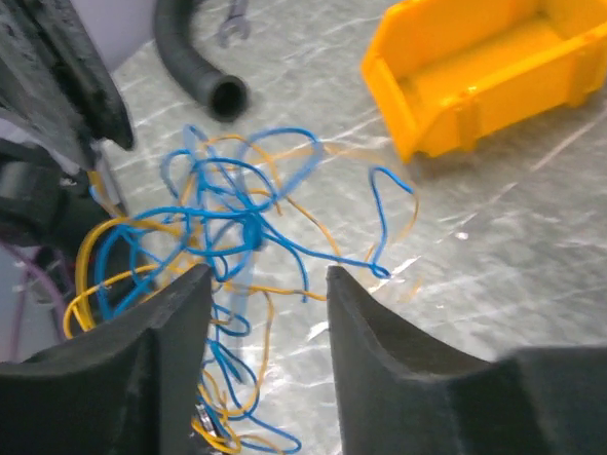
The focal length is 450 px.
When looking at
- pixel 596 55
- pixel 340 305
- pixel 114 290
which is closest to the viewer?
pixel 340 305

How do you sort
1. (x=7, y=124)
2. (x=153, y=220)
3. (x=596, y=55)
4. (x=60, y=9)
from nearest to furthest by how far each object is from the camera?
(x=60, y=9), (x=596, y=55), (x=153, y=220), (x=7, y=124)

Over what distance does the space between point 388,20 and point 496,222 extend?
0.194 m

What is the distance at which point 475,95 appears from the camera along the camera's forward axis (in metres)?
0.323

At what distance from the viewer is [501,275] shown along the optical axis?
344 mm

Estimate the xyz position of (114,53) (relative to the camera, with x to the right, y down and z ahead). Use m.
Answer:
(-0.293, -0.269, 0.669)

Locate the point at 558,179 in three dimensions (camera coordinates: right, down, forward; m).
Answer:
(0.200, -0.038, 0.356)

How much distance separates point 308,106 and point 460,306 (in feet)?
0.848

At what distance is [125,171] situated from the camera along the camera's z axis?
543 millimetres

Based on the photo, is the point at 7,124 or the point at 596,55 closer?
the point at 596,55

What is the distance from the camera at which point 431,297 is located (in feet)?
1.167

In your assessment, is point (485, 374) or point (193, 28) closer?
point (485, 374)

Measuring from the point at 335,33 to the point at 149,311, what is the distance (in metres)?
0.478

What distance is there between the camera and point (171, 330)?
0.096m

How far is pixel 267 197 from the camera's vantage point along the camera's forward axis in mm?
451

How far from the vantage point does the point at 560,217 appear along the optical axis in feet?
1.130

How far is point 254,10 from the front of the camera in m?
0.574

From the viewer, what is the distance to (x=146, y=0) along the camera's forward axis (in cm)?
64.0

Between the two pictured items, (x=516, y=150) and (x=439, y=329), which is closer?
(x=439, y=329)

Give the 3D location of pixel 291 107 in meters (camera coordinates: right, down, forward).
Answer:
(-0.014, -0.132, 0.486)

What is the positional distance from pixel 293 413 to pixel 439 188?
0.732 feet

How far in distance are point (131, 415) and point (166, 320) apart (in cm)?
2.4

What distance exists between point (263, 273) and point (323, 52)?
0.856 feet
